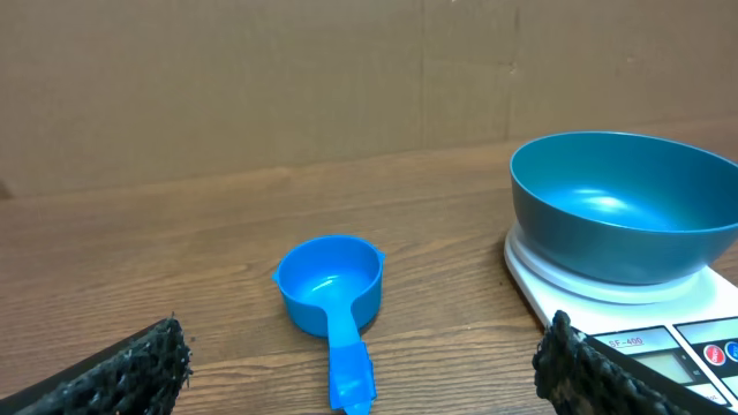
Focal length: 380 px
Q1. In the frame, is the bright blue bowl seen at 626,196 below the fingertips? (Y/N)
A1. N.

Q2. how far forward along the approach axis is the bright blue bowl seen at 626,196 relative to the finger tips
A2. 10.1 inches.

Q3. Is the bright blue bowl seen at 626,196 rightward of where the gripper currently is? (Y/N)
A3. Y.

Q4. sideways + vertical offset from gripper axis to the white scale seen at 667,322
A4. Right by 8.3 inches, down by 4.5 inches.

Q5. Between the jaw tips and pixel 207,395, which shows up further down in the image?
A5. Pixel 207,395.

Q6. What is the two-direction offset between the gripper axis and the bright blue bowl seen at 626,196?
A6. Right by 9.7 inches, down by 3.0 inches.

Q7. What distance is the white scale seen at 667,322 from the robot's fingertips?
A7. 10.7 inches.

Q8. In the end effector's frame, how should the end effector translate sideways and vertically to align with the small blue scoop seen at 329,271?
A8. Left by 1.5 inches, down by 5.4 inches.

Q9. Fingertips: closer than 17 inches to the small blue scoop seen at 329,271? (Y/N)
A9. Y.

